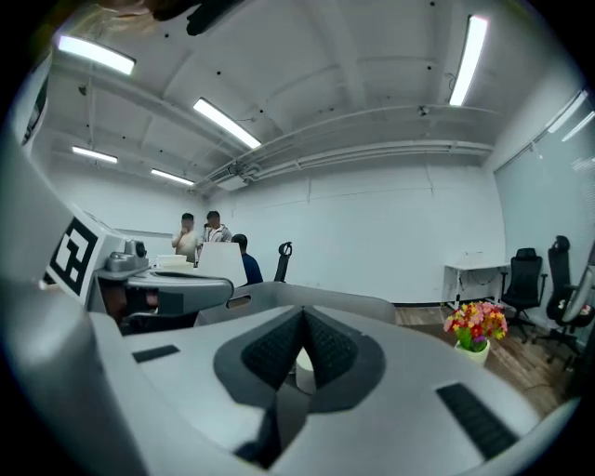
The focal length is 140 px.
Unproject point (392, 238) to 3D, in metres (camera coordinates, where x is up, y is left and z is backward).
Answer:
(-0.006, -1.545, -2.231)

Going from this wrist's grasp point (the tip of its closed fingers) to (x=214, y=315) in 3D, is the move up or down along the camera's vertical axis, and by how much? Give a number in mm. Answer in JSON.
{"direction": "down", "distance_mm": 125}

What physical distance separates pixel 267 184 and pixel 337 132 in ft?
7.027

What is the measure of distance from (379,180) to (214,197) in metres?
5.494

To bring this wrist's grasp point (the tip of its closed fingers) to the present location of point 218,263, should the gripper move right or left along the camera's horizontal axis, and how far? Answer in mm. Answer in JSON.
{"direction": "left", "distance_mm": 303}

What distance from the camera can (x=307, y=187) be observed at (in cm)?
303.6

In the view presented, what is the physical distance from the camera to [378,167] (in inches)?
94.58

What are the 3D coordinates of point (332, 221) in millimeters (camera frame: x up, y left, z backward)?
(324, -546, -2733)

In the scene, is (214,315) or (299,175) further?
(299,175)

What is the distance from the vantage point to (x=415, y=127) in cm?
185.0

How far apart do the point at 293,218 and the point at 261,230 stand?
3.127 feet

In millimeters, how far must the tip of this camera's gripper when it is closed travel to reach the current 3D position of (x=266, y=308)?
345

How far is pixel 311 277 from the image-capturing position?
2.808 metres

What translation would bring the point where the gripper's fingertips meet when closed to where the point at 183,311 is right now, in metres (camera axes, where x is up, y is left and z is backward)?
(-0.015, 0.104, 0.011)

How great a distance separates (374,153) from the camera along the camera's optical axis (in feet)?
6.863

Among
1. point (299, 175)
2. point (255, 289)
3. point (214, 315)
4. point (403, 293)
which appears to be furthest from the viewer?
point (299, 175)

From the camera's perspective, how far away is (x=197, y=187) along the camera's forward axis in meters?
3.974

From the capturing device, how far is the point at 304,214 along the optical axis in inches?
118.30

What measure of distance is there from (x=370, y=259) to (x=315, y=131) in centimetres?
282.1

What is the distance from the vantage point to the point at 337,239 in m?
2.657

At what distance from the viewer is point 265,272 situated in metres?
3.313

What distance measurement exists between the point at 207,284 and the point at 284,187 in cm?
344.9

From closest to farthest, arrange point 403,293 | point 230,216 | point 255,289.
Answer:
point 255,289
point 403,293
point 230,216

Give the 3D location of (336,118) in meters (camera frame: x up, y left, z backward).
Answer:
(1.757, -0.458, -1.663)

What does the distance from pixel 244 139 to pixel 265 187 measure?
5.604ft

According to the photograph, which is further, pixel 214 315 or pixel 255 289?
pixel 255 289

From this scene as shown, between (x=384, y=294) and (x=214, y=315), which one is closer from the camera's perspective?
(x=214, y=315)
